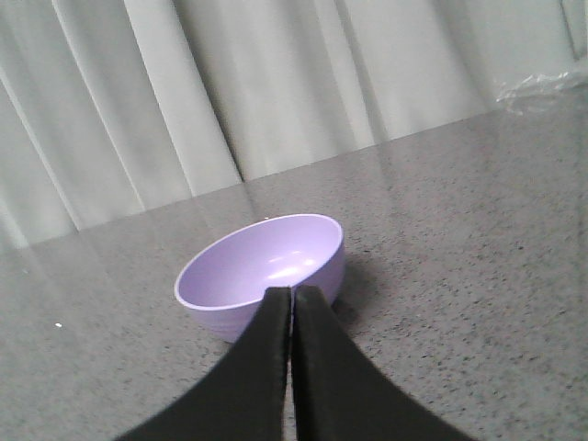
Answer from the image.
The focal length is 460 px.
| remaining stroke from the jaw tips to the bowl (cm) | 25.2 |
